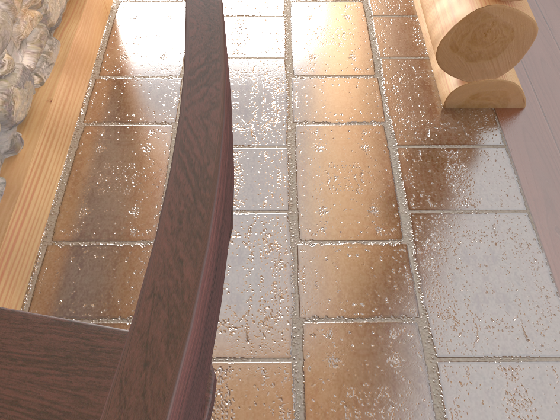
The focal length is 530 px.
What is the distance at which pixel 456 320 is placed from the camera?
1.58 m

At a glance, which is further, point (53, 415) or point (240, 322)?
point (240, 322)

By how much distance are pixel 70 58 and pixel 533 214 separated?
1.77 meters

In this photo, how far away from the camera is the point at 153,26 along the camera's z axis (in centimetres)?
240

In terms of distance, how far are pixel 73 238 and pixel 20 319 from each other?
44.8 inches

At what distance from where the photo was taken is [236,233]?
1.75m

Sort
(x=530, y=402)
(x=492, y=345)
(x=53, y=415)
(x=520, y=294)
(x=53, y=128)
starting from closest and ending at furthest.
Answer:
(x=53, y=415)
(x=530, y=402)
(x=492, y=345)
(x=520, y=294)
(x=53, y=128)

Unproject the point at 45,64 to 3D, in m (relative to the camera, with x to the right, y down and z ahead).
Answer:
(-0.84, -0.52, 1.88)

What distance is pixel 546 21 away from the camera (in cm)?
244

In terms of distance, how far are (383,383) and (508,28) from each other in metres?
1.26

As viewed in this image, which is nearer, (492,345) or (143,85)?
(492,345)

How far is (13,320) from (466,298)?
52.3 inches

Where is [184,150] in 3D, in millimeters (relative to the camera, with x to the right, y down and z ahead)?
(-36, -23, 199)

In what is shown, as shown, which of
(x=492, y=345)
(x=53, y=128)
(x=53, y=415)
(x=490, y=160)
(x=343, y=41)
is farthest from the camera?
(x=343, y=41)

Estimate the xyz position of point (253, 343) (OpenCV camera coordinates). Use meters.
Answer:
(-0.08, 0.39, 1.53)

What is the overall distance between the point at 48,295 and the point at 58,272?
8cm

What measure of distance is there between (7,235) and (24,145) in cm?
34

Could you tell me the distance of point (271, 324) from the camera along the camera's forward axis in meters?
1.56

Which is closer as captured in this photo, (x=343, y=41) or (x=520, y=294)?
(x=520, y=294)

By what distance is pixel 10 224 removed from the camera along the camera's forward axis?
152cm

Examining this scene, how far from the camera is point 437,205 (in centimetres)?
182

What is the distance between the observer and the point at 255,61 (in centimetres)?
227

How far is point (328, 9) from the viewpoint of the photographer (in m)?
2.49
